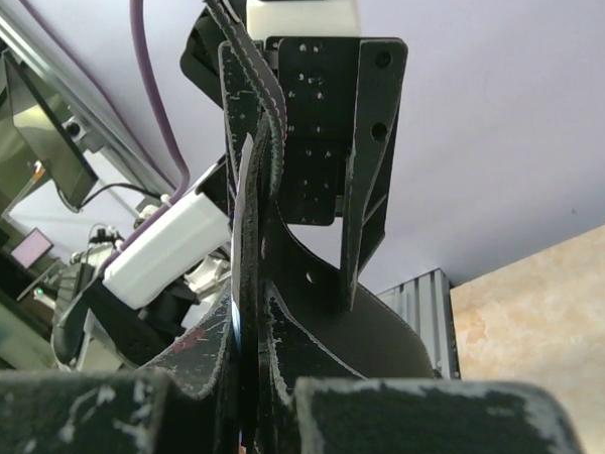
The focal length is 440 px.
What's the camera depth reading for the surface at (319, 2)?
20.9 cm

What's the camera's distance to the surface at (592, 164)?
62.2 cm

What is the depth value of the surface at (498, 306)?
62.3 cm

Depth of the surface at (505, 246) from the viewer?
71.7 cm

Give the depth of the surface at (552, 103) relative to the camera.
59.0 cm

closer to camera: the surface at (520, 238) or the surface at (410, 30)?
the surface at (410, 30)

